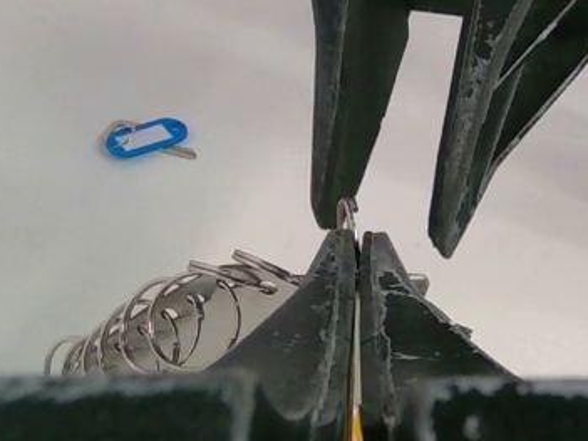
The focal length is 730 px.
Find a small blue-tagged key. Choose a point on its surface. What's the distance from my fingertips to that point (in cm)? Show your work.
Where the fingertips would meet: at (359, 249), depth ≈ 14.9 cm
Small blue-tagged key: at (119, 133), depth ≈ 40.9 cm
Ahead = object depth - fingertip depth = 40.9 - 14.9 = 26.0 cm
Right of the fingertips ≈ -13.9 cm
Down from the fingertips ≈ -3.5 cm
Straight-line distance = √(ahead² + right² + down²) = √(26.0² + (-13.9)² + (-3.5)²) = 29.7 cm
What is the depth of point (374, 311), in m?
0.100
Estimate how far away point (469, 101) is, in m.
0.148
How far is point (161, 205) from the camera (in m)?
0.381
